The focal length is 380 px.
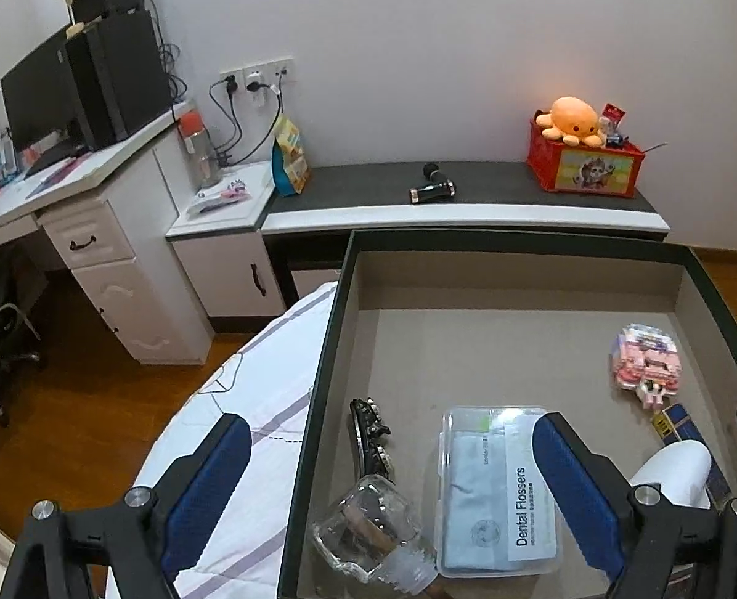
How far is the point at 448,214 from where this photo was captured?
92.2 cm

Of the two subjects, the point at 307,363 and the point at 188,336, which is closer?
the point at 307,363

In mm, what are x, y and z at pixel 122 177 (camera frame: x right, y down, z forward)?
(-622, -309, 777)

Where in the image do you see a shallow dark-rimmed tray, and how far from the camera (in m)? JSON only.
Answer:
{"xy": [330, 338], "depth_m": 0.204}

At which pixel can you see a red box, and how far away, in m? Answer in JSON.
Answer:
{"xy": [586, 165], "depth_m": 0.913}

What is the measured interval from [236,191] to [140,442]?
82.9 cm

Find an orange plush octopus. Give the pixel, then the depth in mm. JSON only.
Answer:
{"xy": [574, 119], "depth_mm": 842}

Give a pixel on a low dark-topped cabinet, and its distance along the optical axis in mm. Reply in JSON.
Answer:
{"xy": [460, 196], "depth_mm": 988}

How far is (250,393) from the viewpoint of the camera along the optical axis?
0.246 m

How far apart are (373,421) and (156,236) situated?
0.981 metres

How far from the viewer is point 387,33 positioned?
90.1 centimetres

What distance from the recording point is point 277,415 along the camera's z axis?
23.2cm

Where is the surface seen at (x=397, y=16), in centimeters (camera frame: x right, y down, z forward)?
(7.1, -80.9, 86.3)

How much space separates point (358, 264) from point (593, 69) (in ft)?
3.848

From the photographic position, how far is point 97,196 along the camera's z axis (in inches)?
27.93

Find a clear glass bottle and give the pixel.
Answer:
(373, 529)

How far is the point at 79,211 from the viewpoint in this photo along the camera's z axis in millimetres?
730

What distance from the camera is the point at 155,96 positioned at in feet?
2.956

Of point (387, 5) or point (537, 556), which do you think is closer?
point (537, 556)

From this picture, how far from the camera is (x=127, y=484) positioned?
2.875 ft

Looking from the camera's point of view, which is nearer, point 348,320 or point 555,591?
point 555,591

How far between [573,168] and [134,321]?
4.576 feet
